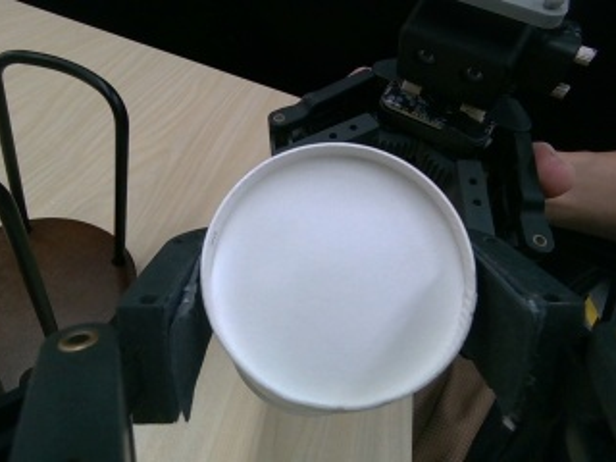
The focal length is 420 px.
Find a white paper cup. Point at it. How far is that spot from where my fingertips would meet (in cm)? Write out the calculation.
Where the fingertips would meet: at (326, 258), depth ≈ 11.4 cm
White paper cup: at (337, 274), depth ≈ 8.2 cm
Forward = object depth - fingertip depth = 8.2 - 11.4 = -3.2 cm
Right of the fingertips ≈ 0.0 cm
Down from the fingertips ≈ 0.1 cm
Total distance = sqrt(forward^2 + right^2 + down^2) = sqrt((-3.2)^2 + 0.0^2 + 0.1^2) = 3.2 cm
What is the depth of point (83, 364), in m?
0.060
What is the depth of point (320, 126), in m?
0.190
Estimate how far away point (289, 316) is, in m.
0.080
